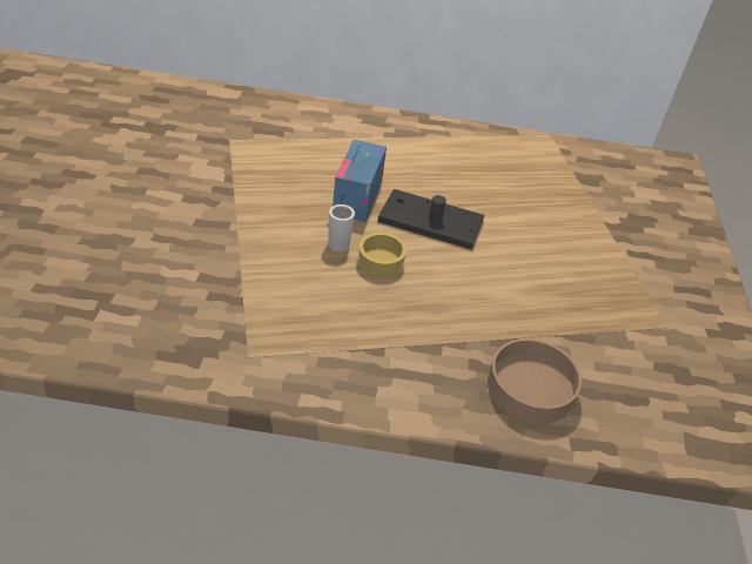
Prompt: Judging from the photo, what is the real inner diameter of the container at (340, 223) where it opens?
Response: 1 inch

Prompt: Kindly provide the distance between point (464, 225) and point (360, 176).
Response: 6 inches

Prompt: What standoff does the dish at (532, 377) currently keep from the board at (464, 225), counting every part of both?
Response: 7 inches

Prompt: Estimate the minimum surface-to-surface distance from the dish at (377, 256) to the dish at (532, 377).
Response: 7 inches

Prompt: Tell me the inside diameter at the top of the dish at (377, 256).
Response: 2 inches

